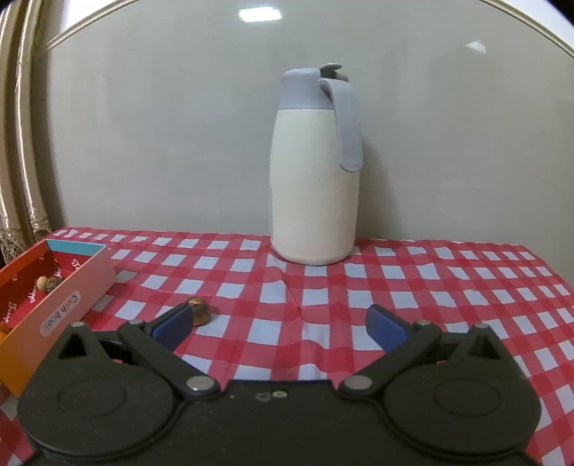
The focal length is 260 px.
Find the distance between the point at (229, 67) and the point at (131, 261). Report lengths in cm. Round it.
37
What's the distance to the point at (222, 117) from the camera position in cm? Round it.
43
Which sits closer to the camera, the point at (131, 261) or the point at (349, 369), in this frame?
point at (349, 369)
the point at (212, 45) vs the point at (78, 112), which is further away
point at (78, 112)
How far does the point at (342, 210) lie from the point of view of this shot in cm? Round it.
34
